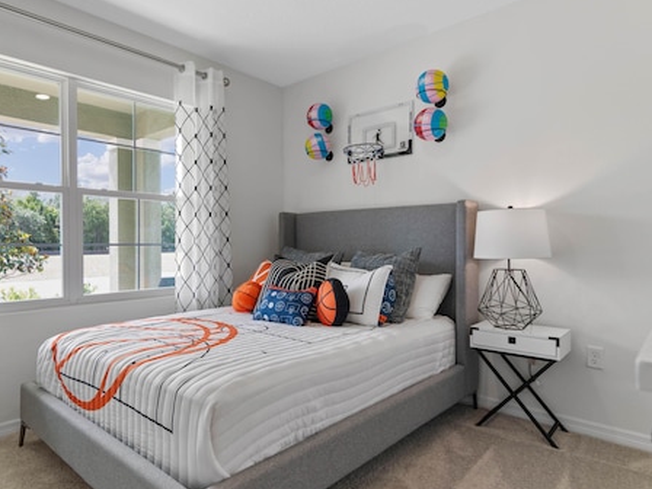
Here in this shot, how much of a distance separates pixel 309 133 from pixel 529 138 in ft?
5.95

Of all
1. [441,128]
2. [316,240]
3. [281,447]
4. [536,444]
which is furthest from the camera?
[316,240]

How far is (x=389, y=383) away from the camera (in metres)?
2.15

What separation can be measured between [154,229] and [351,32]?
6.68 feet

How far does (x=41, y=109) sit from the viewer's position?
2657mm

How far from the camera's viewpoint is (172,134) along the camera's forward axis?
11.0ft

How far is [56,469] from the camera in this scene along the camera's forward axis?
1976 mm

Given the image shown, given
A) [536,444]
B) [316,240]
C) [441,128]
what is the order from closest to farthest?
[536,444] → [441,128] → [316,240]

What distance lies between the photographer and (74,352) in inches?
75.2

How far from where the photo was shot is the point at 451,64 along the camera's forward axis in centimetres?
308

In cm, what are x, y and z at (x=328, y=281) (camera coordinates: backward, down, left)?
(-260, 22, 0)

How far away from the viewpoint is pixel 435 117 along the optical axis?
9.76 feet

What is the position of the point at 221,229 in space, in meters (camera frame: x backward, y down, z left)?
(-3.41, -0.12, 0.84)

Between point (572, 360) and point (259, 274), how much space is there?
2.05 metres

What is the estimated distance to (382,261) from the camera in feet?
9.70

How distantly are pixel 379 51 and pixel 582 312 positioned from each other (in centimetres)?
232

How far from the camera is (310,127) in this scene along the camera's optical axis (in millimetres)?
3842

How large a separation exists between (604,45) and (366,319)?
202 centimetres

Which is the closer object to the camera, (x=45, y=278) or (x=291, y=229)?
(x=45, y=278)

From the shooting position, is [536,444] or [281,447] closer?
[281,447]

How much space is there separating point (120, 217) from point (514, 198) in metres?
2.68

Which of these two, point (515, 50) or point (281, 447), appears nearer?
point (281, 447)

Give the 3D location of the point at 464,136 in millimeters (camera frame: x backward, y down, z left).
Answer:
(-3027, -729, -925)
